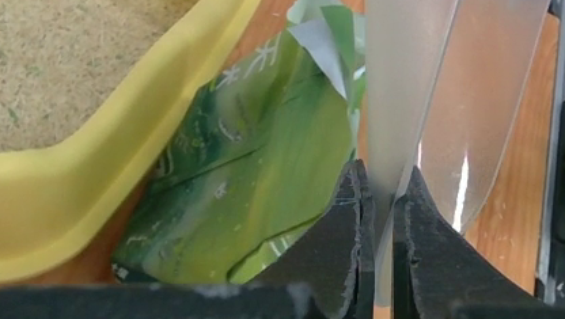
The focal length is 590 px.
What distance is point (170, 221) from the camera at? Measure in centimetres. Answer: ~36.6 centimetres.
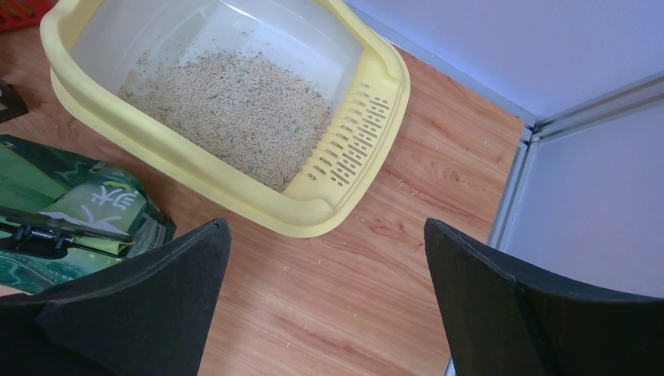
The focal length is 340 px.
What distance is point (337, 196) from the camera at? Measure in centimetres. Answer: ~37.8 centimetres.
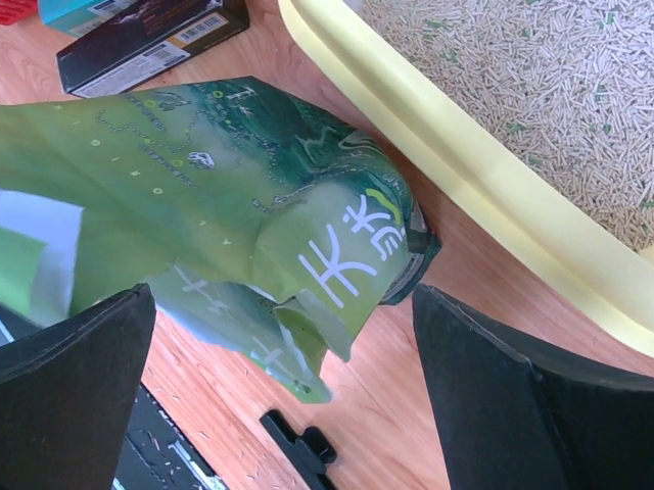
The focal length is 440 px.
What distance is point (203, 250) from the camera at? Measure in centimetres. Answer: ~17.3 centimetres.
